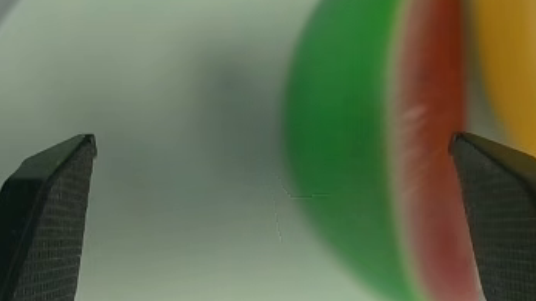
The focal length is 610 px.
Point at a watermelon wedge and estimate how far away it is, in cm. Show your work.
Pixel: (374, 111)
Opposite edges: (285, 123), (464, 113)
Apparent size = √((464 − 285)² + (123 − 113)²) = 179 px
True size ≈ 5.8 cm
Distance = focal length × true size / apparent size = 610 × 5.8 / 179 = 19.8 cm
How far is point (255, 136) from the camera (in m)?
0.201
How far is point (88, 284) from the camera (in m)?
0.202
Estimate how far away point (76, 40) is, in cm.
18.8
